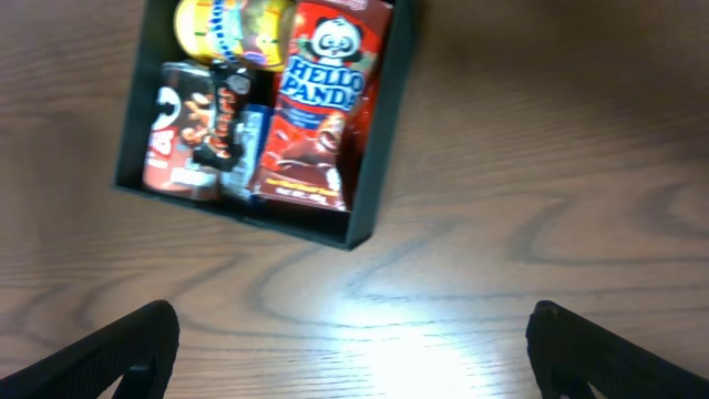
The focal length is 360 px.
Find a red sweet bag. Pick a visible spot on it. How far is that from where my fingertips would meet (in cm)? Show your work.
Where the fingertips would meet: pixel (350, 329), depth ≈ 9.5 cm
Red sweet bag: pixel (340, 26), depth ≈ 22.2 cm
Ahead = object depth − fingertip depth = 22.2 − 9.5 = 12.7 cm
Right of the fingertips ≈ -0.6 cm
Down from the fingertips ≈ -14.1 cm
Total distance = √(ahead² + right² + down²) = √(12.7² + (-0.6)² + (-14.1)²) = 19.0 cm
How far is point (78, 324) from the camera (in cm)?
38.3
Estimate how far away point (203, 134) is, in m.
0.27
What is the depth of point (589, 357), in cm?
7.1
